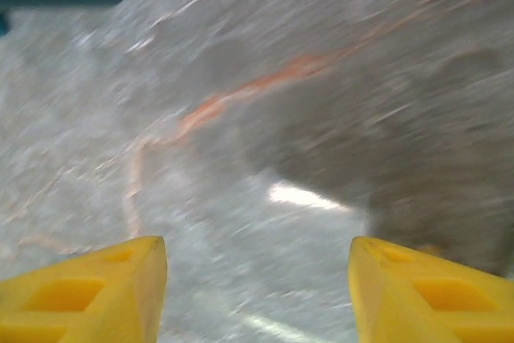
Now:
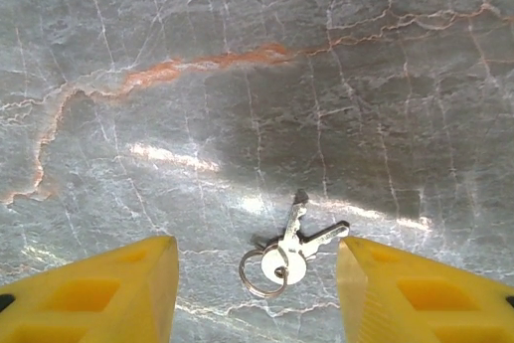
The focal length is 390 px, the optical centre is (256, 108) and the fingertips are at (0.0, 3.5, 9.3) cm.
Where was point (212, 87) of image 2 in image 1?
[256, 115]
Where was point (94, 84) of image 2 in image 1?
[158, 132]
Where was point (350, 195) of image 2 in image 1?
[438, 212]
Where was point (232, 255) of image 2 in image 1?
[318, 296]
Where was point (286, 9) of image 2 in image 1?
[306, 13]
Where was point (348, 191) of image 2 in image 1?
[434, 208]
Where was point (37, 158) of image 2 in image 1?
[130, 210]
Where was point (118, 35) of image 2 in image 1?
[167, 82]
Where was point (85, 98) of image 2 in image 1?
[153, 148]
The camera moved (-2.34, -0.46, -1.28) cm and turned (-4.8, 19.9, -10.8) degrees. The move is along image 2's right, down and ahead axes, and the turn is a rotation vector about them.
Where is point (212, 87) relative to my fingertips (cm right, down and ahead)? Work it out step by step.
Match in image 1: (256, 115)
Lens distortion: small
Corrected for the turn = (256, 115) rotated by (4.8, -19.9, 10.8) degrees = (117, 68)
Parallax in x = 117 - 212 = -95 px
Pixels from centre = 117 - 256 = -139 px
Depth = (focal length * move right - pixels from centre * move ahead) / parallax = (390 * (-2.34) - (-139) * (-1.28)) / (-95) = (-912.6 - 177.92) / (-95) = -1090.52 / (-95) = 11.5 cm
Right of the camera = (x - centre x) * depth / focal length = (212 - 256) * 11.5 / 390 = -1.3 cm
Down from the camera = (y - centre y) * depth / focal length = (87 - 108) * 11.5 / 390 = -0.6 cm
From the fingertips = (right, down, depth) - fingertips = (-1.3, -0.6, 11.5) - (0.0, 3.5, 9.3) = (-1.3, -4.1, 2.2) cm
Between the fingers? no
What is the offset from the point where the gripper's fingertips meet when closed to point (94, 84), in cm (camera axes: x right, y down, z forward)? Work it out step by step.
Match in image 1: (158, 132)
Lens distortion: small
Corrected for the turn = (158, 132) rotated by (4.8, -19.9, 10.8) degrees = (-6, 64)
Parallax in x = -6 - 94 = -100 px
Pixels from centre = -6 - 256 = -262 px
Depth = (focal length * move right - pixels from centre * move ahead) / parallax = (390 * (-2.34) - (-262) * (-1.28)) / (-100) = (-912.6 - 335.36) / (-100) = -1247.96 / (-100) = 12.5 cm
Right of the camera = (x - centre x) * depth / focal length = (94 - 256) * 12.5 / 390 = -5.2 cm
Down from the camera = (y - centre y) * depth / focal length = (84 - 108) * 12.5 / 390 = -0.8 cm
From the fingertips = (right, down, depth) - fingertips = (-5.2, -0.8, 12.5) - (0.0, 3.5, 9.3) = (-5.2, -4.3, 3.2) cm
Between the fingers? no
